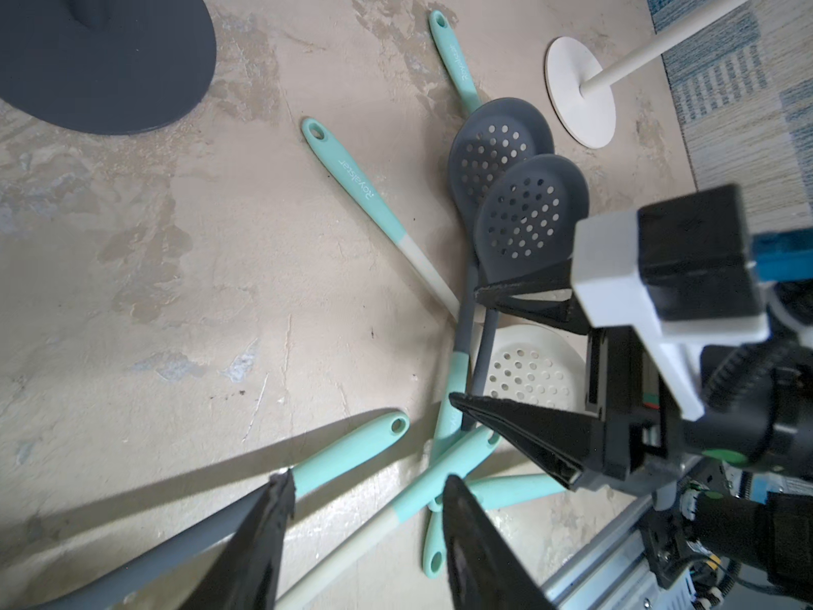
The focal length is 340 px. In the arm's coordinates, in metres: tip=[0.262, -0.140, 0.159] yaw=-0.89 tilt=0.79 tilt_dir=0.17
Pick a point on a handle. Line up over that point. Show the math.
Handle: at (443, 34)
Going straight down, the gripper lands at: (272, 421)
Gap right in the image ≈ 0.143 m
Gap up in the image ≈ 0.328 m
Image right, in the arm's axes = (cos(yaw), sin(yaw)) = (cos(-0.89), sin(-0.89)) = (0.629, -0.777)
Image up, in the arm's axes = (-sin(yaw), cos(yaw)) = (0.777, 0.629)
Move = gap right × image right + gap up × image up = 0.143 × (0.629, -0.777) + 0.328 × (0.777, 0.629) = (0.345, 0.095) m
Target = tip + move = (0.262, -0.140) + (0.345, 0.095) = (0.607, -0.045) m
Distance to move = √(0.345² + 0.095²) = 0.358 m
Lined up already (within 0.02 m)? 0.358 ≥ 0.02, so no
